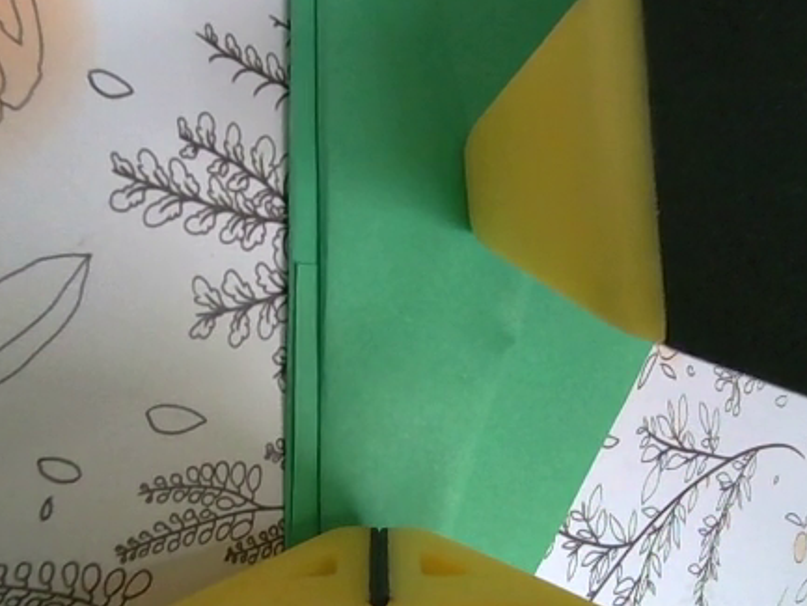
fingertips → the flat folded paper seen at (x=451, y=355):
3.1 centimetres
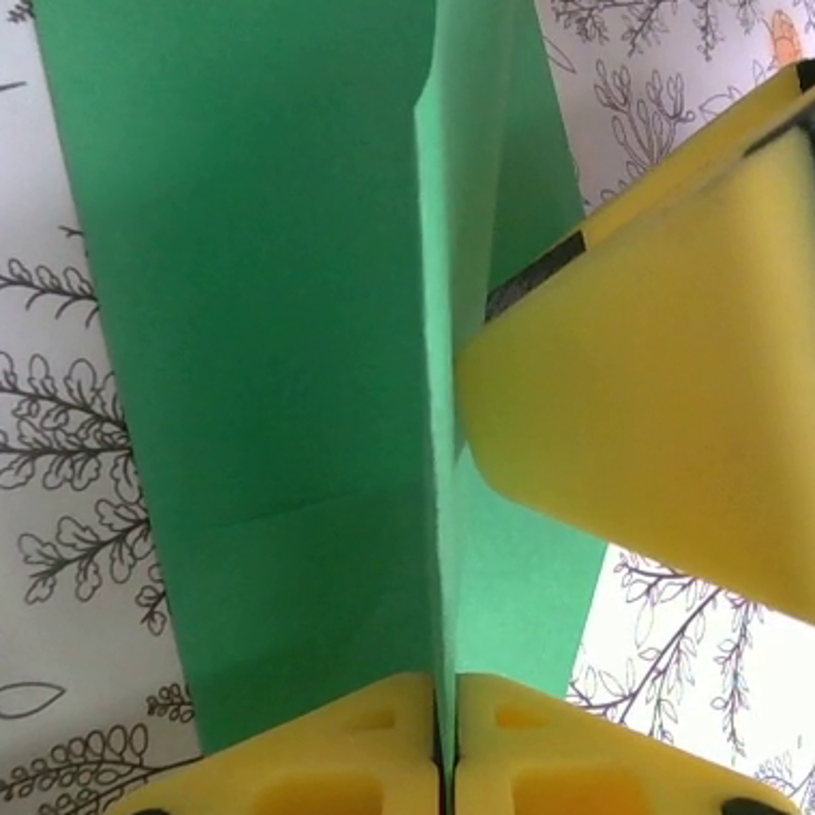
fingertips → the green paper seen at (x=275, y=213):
6.6 centimetres
